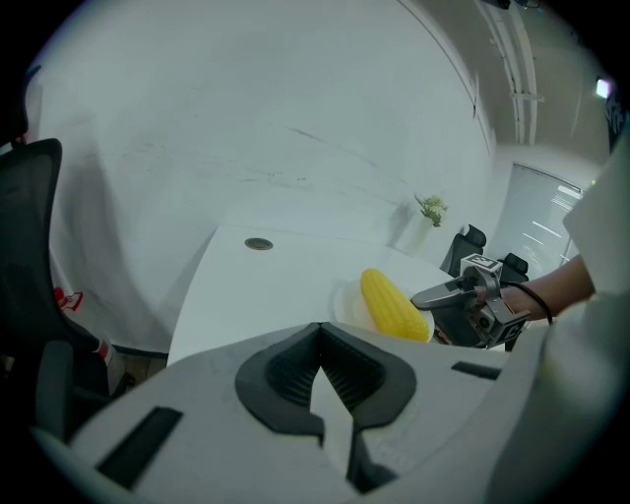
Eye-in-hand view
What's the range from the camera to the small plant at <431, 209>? Its depth is about 57.4 centimeters.
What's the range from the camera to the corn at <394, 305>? Its depth is about 17.0 centimeters.
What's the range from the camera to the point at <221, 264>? Its depth is about 25.2 centimeters.
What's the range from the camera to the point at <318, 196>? Its depth is about 48.2 centimeters.
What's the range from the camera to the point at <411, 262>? Its depth is about 60.8 centimeters.
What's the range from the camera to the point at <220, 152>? Its depth is about 31.2 centimeters.
